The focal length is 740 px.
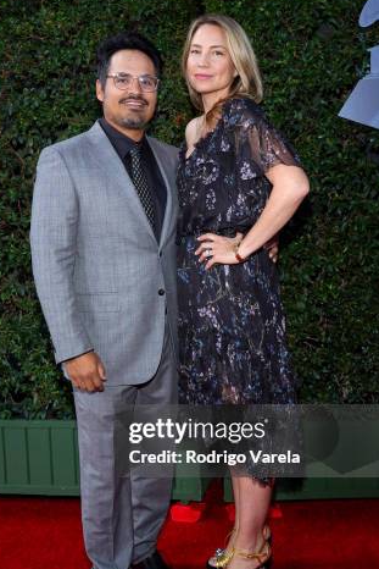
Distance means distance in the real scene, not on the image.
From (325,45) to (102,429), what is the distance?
228 cm

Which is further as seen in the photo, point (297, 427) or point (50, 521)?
point (50, 521)

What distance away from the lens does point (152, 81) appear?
2786 millimetres

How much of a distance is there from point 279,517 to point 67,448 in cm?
120

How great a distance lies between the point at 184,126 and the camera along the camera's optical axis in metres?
3.84

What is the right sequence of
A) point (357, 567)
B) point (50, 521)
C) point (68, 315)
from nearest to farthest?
point (68, 315)
point (357, 567)
point (50, 521)

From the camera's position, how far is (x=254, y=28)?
3.77 metres

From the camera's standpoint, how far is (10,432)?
13.2ft

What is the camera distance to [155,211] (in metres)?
2.82

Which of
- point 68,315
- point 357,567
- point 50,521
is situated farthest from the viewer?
point 50,521

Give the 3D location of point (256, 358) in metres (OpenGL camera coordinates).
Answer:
(0.26, -0.29, -2.85)

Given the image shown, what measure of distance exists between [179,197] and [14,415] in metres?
1.94

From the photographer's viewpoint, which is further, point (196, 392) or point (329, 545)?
point (329, 545)

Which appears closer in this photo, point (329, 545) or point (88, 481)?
point (88, 481)

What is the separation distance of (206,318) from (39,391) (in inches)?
61.5

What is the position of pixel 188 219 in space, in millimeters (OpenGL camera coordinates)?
(-5, 252, -2870)

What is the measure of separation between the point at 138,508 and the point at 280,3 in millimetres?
2522

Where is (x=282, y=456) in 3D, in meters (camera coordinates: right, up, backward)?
(0.38, -0.70, -3.02)

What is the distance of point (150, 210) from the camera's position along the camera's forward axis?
2.80 meters

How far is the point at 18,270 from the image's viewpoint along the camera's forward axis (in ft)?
13.2

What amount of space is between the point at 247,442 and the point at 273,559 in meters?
0.81

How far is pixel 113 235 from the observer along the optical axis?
267 centimetres

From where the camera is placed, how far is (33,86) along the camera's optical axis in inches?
157
